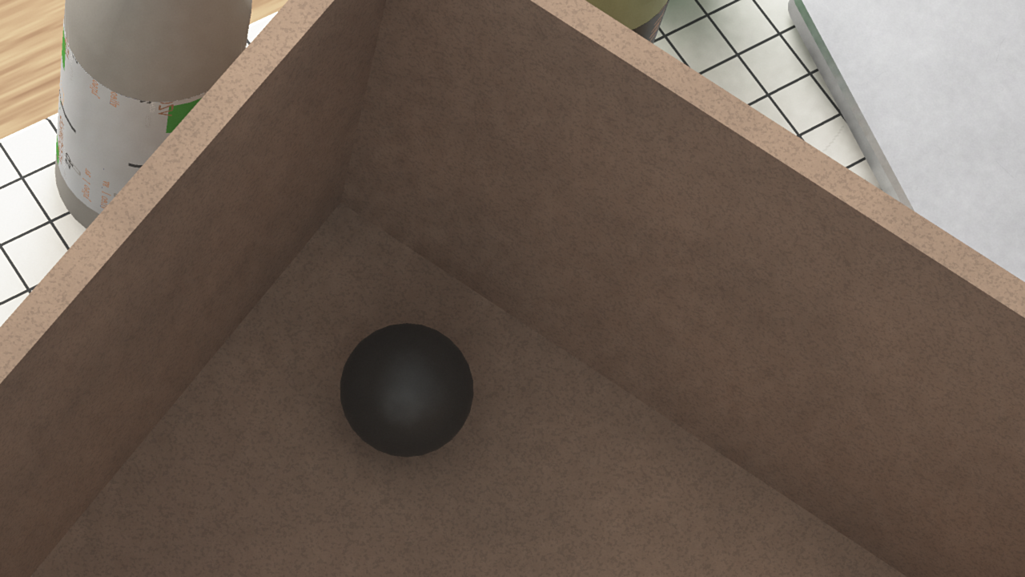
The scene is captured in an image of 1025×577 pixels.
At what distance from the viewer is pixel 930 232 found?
2.871ft

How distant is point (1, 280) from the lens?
3.319 ft

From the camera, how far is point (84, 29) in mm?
932

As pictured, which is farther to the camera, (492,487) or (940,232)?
(492,487)

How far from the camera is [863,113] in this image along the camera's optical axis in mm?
1083

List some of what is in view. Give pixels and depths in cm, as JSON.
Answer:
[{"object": "ball", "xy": [406, 389], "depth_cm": 96.7}]

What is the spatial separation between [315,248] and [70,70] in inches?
4.58

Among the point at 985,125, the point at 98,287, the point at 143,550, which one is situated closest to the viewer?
the point at 98,287

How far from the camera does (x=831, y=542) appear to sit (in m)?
1.01

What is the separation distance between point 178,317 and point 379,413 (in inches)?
2.97

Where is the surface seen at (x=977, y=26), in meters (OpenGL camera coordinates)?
(0.167, 0.094, -1.109)

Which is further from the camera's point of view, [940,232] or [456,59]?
[456,59]

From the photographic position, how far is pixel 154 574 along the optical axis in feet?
3.17

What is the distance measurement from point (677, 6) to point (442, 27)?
19.8 centimetres

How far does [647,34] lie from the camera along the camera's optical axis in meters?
1.01

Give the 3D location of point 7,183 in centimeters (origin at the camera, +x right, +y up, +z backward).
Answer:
(-16.8, 3.5, -102.9)

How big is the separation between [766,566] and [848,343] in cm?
10.7

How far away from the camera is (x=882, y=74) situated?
1.09 m
